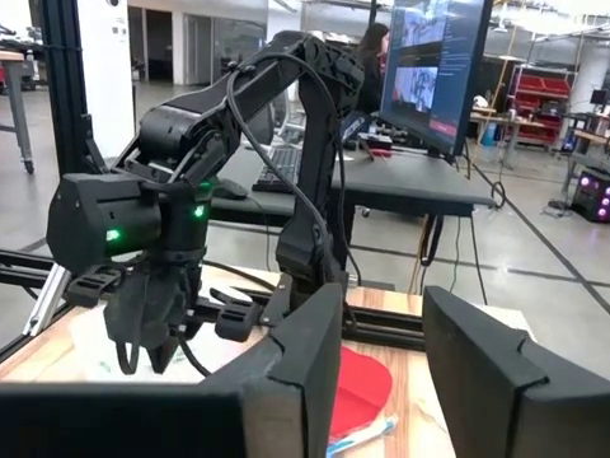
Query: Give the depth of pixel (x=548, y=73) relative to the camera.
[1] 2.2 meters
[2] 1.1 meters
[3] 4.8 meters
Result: 3
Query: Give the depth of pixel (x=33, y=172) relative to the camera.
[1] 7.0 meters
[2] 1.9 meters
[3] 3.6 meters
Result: 3
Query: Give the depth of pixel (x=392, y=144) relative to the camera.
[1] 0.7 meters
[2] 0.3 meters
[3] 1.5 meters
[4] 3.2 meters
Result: 3
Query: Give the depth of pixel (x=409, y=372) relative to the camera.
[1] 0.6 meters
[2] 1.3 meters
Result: 1
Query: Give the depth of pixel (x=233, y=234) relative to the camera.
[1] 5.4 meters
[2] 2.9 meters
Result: 2
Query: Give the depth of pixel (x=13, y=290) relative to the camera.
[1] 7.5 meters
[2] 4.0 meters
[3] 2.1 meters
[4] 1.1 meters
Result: 3
